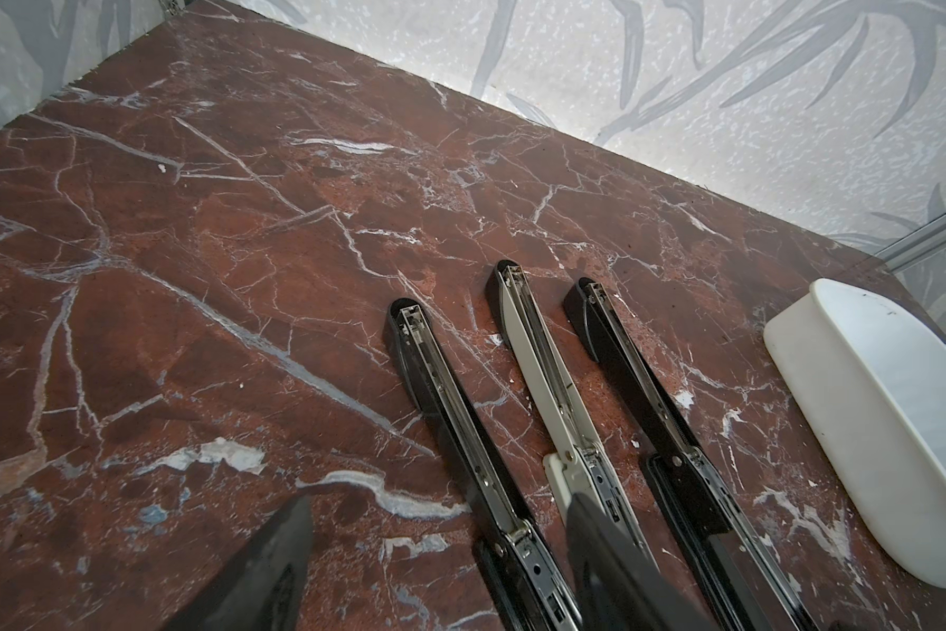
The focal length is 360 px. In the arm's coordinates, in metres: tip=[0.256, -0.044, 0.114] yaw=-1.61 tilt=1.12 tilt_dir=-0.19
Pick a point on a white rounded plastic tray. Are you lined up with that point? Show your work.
White rounded plastic tray: pixel (859, 359)
Going straight down, the gripper lands at: (368, 554)
Error right in the image ≈ 0.377 m
Error up in the image ≈ 0.124 m
Image right, in the arm's axes = (cos(yaw), sin(yaw)) = (cos(-1.61), sin(-1.61)) = (-0.039, -0.999)
Image up, in the arm's axes = (-sin(yaw), cos(yaw)) = (0.999, -0.039)
Move = error right · image right + error up · image up = 0.377 · (-0.039, -0.999) + 0.124 · (0.999, -0.039) = (0.109, -0.381) m
New position = tip + move = (0.256, -0.044) + (0.109, -0.381) = (0.365, -0.425) m
Distance to move = √(0.109² + (-0.381)²) = 0.396 m
Lined up (within 0.02 m)? 0.396 ≥ 0.02, so no
